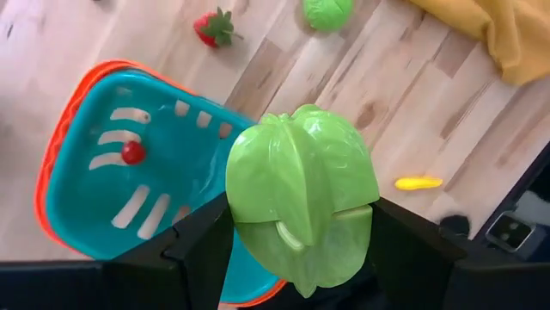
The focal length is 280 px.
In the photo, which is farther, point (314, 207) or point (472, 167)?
point (472, 167)

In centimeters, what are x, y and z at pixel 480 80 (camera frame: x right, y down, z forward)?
(26.3, -9.9, 35.6)

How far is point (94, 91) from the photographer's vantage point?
214 mm

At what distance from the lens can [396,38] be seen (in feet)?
1.074

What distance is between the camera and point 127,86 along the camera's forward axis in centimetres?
22.1

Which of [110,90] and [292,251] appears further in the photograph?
[110,90]

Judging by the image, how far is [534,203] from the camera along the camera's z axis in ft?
1.336

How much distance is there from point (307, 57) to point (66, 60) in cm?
25.4

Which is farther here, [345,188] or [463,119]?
[463,119]

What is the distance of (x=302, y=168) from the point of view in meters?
0.083

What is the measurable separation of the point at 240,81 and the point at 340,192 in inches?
9.85

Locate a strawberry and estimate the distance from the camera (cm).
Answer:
(215, 27), 27.0 cm

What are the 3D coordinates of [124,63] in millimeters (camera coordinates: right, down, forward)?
(-117, -72, 213)

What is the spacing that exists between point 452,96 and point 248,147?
360 millimetres

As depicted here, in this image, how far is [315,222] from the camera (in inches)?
3.39

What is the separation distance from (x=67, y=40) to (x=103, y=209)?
176mm

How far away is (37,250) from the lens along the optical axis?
326 mm

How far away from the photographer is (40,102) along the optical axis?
290 mm
